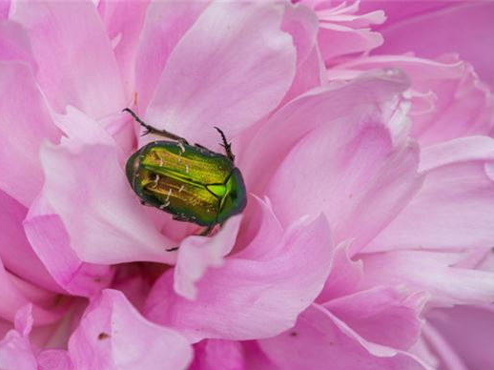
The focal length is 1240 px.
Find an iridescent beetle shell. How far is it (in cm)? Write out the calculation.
Pixel: (187, 179)
Endpoints: (132, 154), (245, 205)
Size in the image = √((245 − 132)² + (205 − 154)²) = 124 px
Actual size ≈ 1.6 cm
Distance = focal length × actual size ÷ size in the image = 1240 × 1.6 ÷ 124 = 16.0 cm
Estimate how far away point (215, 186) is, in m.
0.164
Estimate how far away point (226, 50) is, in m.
0.156
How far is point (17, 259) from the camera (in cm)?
17.0
